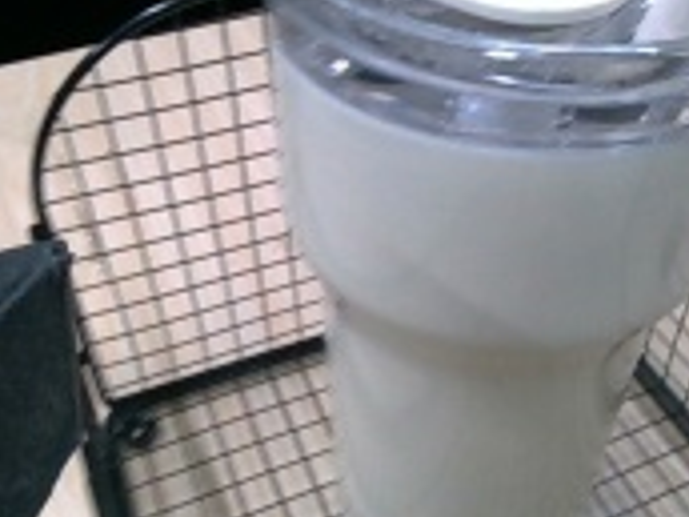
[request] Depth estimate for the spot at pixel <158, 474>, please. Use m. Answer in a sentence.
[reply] From the viewpoint of this photo, the spot at pixel <158, 474> is 0.315 metres away.
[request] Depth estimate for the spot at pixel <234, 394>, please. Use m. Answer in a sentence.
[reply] From the viewpoint of this photo, the spot at pixel <234, 394> is 0.341 metres away.
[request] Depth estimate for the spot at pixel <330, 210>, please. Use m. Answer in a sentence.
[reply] From the viewpoint of this photo, the spot at pixel <330, 210> is 0.159 metres away.
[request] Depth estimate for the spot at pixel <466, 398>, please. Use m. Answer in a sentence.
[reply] From the viewpoint of this photo, the spot at pixel <466, 398> is 0.182 metres away.
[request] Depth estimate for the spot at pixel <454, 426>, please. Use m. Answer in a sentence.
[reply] From the viewpoint of this photo, the spot at pixel <454, 426> is 0.191 metres away.
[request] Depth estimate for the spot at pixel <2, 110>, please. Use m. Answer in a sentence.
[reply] From the viewpoint of this photo, the spot at pixel <2, 110> is 0.491 metres away.
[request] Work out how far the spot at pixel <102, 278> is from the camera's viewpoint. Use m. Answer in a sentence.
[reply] From the lens, the spot at pixel <102, 278> is about 0.393 metres away.
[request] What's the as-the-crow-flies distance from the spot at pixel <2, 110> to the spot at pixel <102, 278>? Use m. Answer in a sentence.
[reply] Measured in 3D, the distance from the spot at pixel <2, 110> to the spot at pixel <102, 278> is 0.160 metres.
